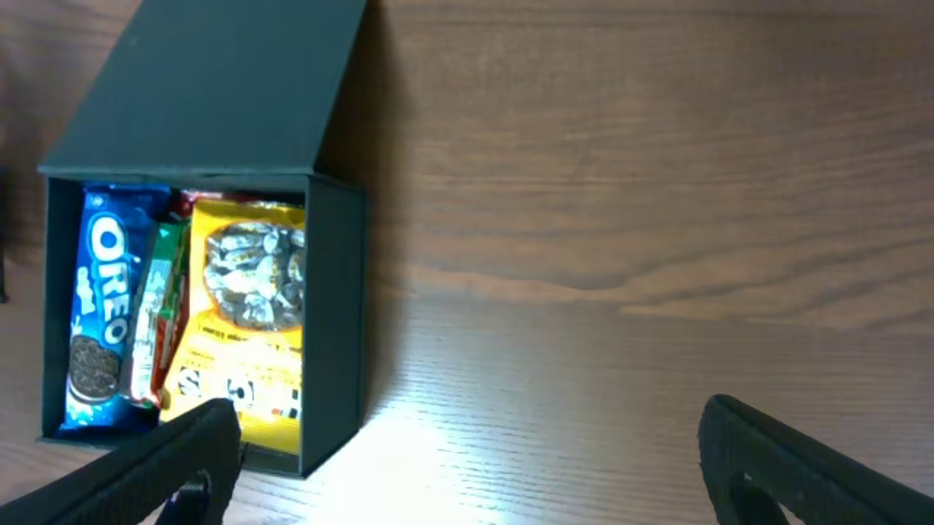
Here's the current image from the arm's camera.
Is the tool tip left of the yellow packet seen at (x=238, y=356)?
No.
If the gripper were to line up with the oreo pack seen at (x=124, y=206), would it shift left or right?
left
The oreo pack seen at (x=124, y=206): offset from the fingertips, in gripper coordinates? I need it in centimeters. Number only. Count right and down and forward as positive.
(-23.0, 2.8, 23.0)
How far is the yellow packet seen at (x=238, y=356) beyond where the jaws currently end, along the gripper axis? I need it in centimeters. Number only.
17.3
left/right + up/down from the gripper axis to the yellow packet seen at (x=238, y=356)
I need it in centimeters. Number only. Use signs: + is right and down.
(-14.3, 10.9)
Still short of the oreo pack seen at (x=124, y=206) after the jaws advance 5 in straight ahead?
Yes.
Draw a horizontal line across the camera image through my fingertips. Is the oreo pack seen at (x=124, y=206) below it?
No.
